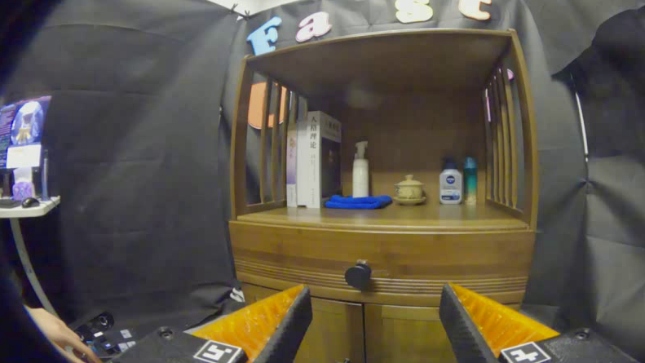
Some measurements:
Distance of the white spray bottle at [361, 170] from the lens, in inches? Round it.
Roughly 28 inches from the viewpoint.

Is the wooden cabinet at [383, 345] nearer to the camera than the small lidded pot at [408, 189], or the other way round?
Should be the wooden cabinet.

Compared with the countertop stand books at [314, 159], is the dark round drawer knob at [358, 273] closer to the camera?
yes

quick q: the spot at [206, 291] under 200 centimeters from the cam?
yes

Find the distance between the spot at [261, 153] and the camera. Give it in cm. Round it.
I'd say 61 centimeters.

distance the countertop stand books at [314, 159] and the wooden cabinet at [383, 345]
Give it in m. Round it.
It comes to 0.50 meters.

